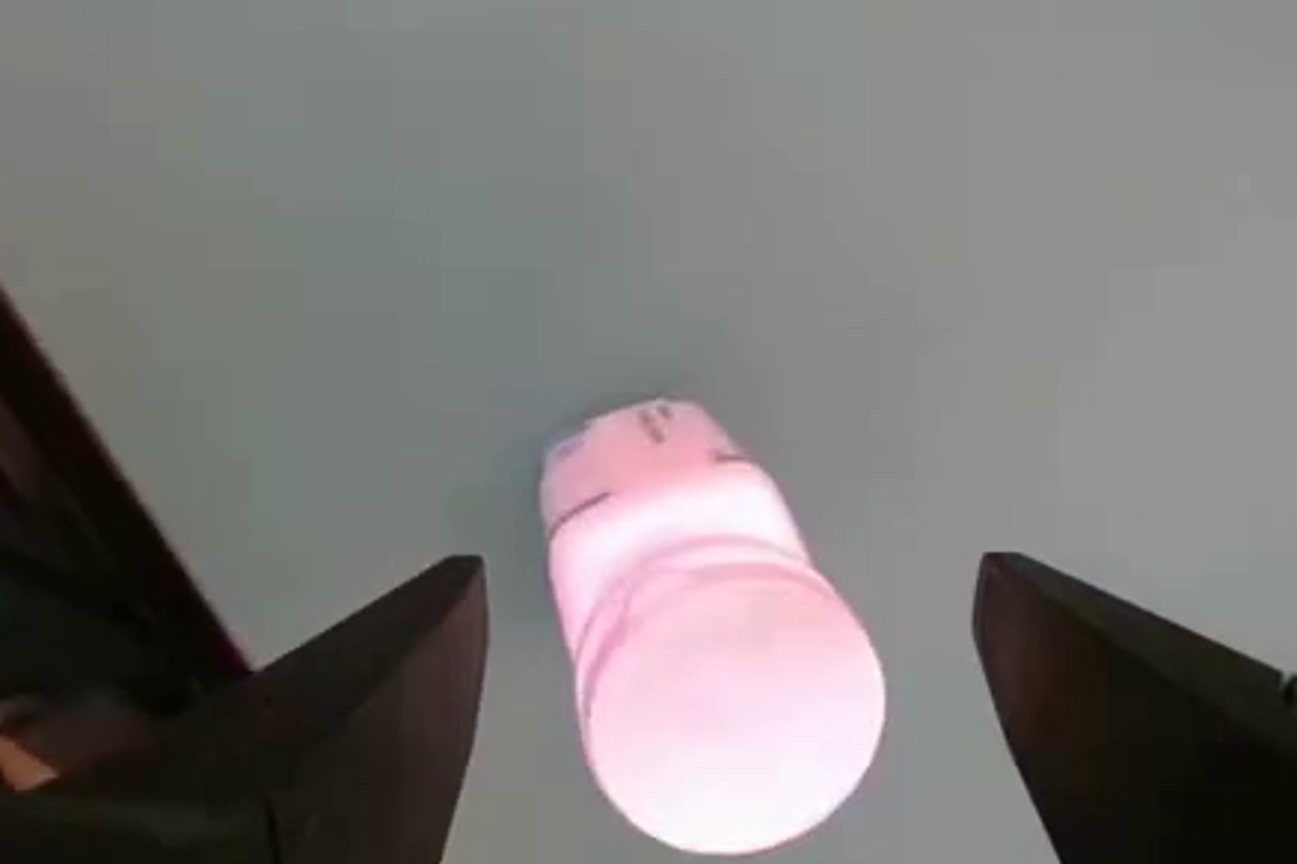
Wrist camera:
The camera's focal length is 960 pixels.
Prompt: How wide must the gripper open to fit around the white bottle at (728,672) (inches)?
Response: Approximately 1.4 in.

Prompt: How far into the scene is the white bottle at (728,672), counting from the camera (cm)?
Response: 12.7 cm or so.

